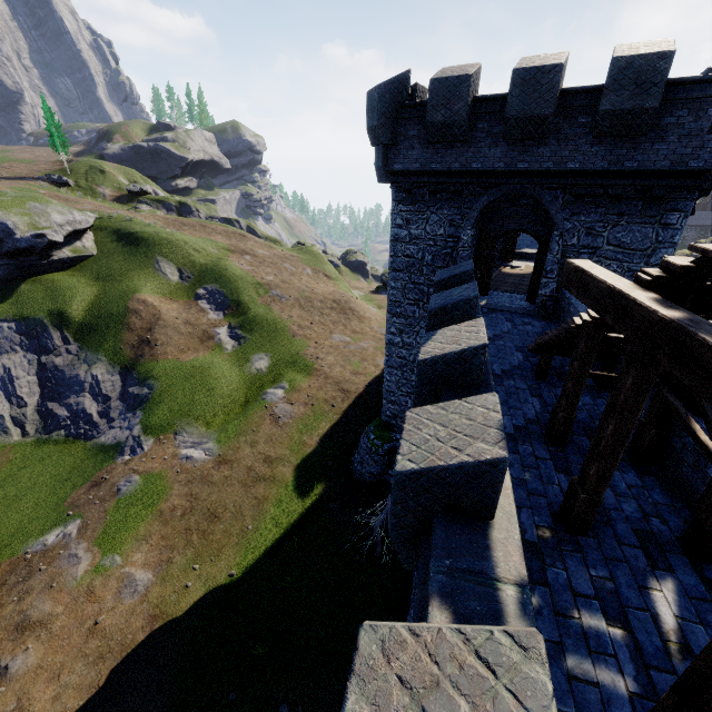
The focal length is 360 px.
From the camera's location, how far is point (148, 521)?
18641mm

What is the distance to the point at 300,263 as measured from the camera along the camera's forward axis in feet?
155

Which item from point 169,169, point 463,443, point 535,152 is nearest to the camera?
point 463,443

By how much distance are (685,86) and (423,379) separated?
10.9 metres

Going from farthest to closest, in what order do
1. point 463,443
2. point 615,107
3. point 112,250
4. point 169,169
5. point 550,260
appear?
point 169,169
point 112,250
point 550,260
point 615,107
point 463,443

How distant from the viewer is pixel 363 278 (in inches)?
2854

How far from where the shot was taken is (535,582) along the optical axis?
15.3 feet

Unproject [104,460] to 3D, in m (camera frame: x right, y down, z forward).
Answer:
(-17.45, 7.20, 24.66)

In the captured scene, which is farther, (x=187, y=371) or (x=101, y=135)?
(x=101, y=135)

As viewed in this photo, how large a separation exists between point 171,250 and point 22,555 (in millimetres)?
32122

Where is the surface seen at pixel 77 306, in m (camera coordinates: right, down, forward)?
(-26.57, -4.72, 33.94)

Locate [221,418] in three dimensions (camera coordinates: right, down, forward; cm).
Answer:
(-992, 465, 2634)

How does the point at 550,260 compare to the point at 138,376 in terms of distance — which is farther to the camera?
the point at 138,376

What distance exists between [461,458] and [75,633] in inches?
734

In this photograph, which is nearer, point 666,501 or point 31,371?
point 666,501

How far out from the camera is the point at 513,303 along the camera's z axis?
1462 centimetres

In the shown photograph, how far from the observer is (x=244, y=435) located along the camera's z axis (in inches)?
925

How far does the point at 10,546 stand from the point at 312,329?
2529 centimetres

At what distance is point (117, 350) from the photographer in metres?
32.3

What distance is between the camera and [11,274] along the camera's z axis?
34.6m

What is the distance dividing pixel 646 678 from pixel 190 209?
2765 inches

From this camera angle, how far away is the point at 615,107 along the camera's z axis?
32.2 ft

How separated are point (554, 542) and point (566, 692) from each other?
1.84 meters
